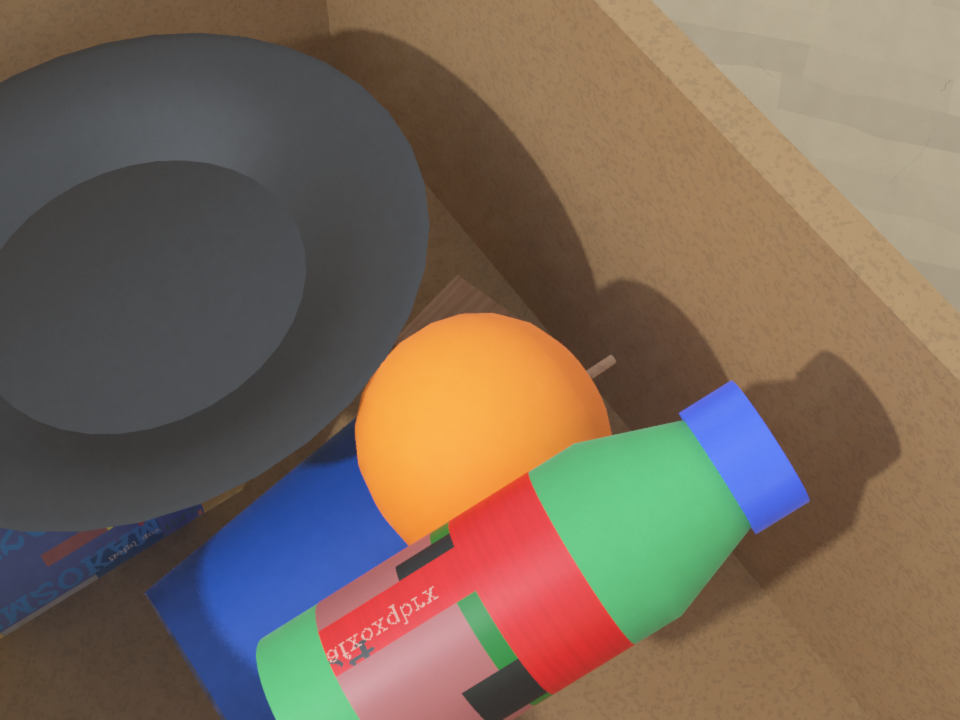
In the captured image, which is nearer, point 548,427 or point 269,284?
point 548,427

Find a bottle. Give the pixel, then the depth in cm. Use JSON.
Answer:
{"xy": [538, 576], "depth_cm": 29.3}

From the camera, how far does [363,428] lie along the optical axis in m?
0.345

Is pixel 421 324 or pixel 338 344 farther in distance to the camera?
pixel 421 324

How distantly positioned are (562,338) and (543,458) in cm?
16.9

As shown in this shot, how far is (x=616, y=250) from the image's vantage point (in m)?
0.421

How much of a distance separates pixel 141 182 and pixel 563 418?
0.154 m

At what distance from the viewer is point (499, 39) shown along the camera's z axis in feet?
1.355

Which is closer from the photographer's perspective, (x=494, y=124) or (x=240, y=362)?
(x=240, y=362)

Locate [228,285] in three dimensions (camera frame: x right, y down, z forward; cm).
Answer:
(-6.7, -2.0, 39.0)

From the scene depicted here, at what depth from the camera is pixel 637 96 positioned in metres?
0.362

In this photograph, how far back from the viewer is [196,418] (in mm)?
366

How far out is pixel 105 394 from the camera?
37.5 cm

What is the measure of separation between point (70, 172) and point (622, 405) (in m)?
0.188

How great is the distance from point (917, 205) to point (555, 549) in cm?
29.7

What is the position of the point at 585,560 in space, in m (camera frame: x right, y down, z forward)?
(0.021, 0.040, 0.292)

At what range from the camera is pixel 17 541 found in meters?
0.411

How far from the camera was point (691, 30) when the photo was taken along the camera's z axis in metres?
0.572
